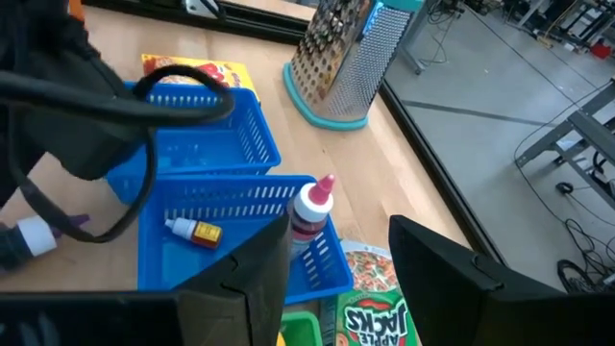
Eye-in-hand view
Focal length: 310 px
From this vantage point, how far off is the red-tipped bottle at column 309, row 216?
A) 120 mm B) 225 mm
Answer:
B)
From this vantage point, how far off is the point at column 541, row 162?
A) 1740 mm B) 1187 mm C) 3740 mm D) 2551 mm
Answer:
D)
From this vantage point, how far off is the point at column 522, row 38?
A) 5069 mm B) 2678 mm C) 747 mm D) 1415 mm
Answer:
A)
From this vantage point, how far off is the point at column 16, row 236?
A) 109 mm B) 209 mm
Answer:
B)
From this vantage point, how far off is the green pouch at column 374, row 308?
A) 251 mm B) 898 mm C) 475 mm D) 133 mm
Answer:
A)
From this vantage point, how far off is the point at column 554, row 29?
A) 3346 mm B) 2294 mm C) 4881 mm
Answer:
C)
